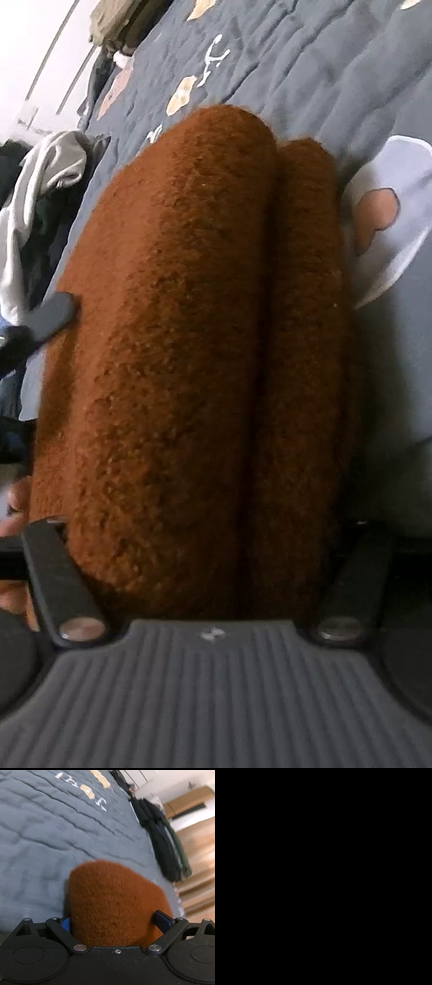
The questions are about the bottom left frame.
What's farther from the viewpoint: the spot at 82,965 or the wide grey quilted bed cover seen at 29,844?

the wide grey quilted bed cover seen at 29,844

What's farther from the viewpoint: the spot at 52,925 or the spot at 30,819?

the spot at 30,819

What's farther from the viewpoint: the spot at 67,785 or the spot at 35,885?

the spot at 67,785

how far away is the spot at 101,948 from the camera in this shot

60 mm

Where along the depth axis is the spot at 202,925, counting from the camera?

69 mm

